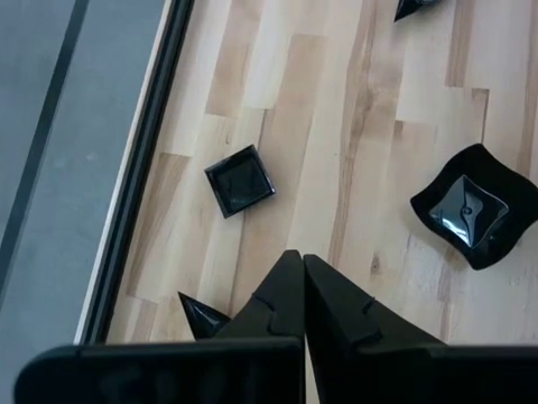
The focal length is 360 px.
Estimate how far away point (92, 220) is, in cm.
143.3
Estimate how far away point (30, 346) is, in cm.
140.6
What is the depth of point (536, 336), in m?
0.321
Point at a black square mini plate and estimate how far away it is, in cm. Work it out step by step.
Pixel: (239, 178)
Endpoints: (214, 193), (263, 169)
Span in pixels = sqrt((263 - 214)^2 + (193 - 169)^2) = 55 px
Actual span ≈ 6.0 cm
Depth = focal length * actual span / span in pixels = 360 * 6.0 / 55 = 39.3 cm
